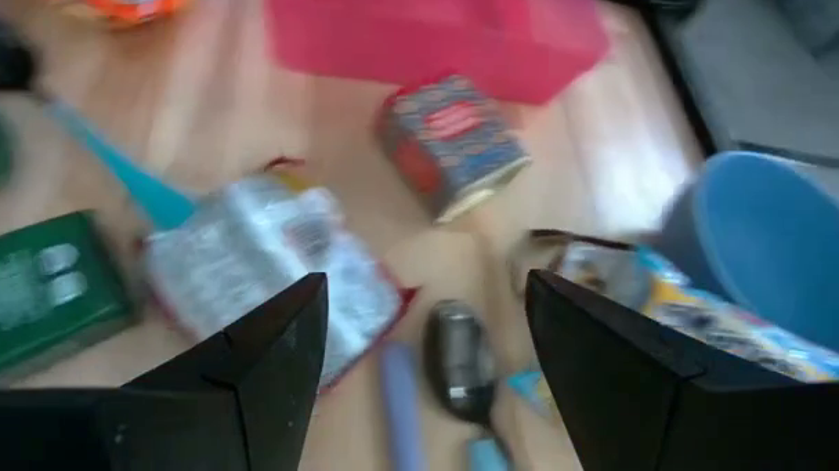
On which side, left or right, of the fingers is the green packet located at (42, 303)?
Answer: left
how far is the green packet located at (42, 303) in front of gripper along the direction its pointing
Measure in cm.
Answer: 7.0 cm
